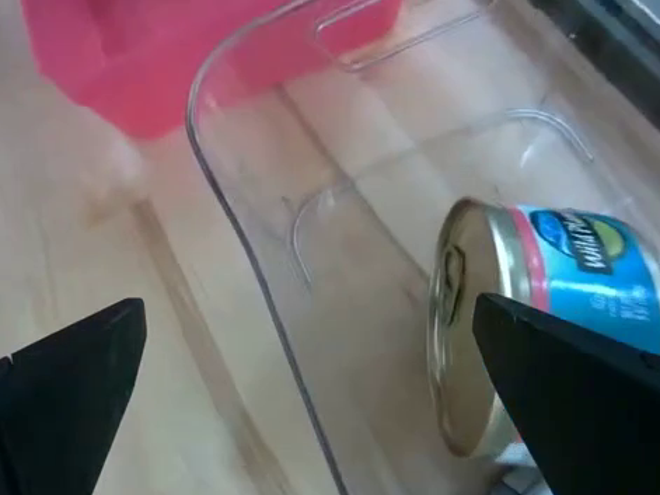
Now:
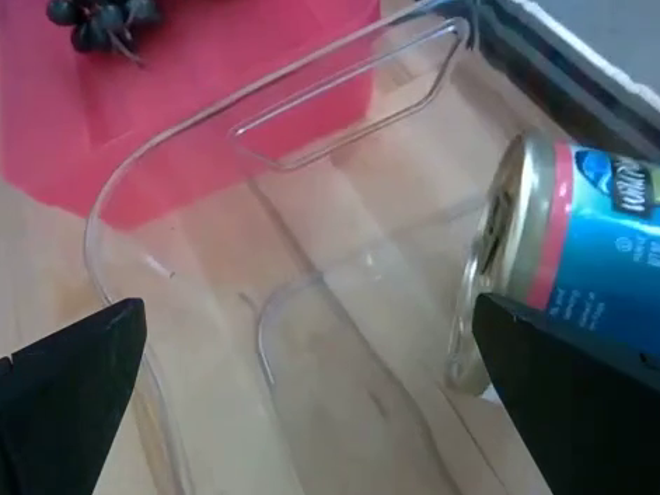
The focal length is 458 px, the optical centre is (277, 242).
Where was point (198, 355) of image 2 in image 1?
[235, 256]
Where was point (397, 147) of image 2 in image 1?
[423, 64]
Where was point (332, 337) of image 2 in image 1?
[365, 238]
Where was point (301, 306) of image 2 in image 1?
[335, 211]
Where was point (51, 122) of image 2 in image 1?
[69, 21]
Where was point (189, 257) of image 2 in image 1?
[220, 165]
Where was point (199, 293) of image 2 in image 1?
[232, 199]
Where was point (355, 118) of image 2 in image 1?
[383, 34]
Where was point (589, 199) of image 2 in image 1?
moved
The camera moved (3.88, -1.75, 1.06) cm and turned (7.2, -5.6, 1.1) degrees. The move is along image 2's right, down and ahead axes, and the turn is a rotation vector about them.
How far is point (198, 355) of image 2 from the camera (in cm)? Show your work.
Same point in image 1: (235, 256)
Lens distortion: small
Without the rotation = (235, 256) rotated by (-7.2, 5.6, -1.1) degrees = (281, 314)
Disparity in x = 281 - 198 = 83 px
Pixels from centre = 281 - 277 = 4 px
Depth = (focal length * move right - pixels from centre * move ahead) / disparity = (458 * 3.88 - 4 * 1.06) / 83 = (1777.04 - 4.24) / 83 = 1772.8 / 83 = 21.4 cm
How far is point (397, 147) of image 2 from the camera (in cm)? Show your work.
Same point in image 1: (423, 64)
Lens distortion: small
Without the rotation = (423, 64) rotated by (-7.2, 5.6, -1.1) degrees = (464, 119)
Disparity in x = 464 - 397 = 67 px
Pixels from centre = 464 - 277 = 187 px
Depth = (focal length * move right - pixels from centre * move ahead) / disparity = (458 * 3.88 - 187 * 1.06) / 67 = (1777.04 - 198.22) / 67 = 1578.82 / 67 = 23.6 cm
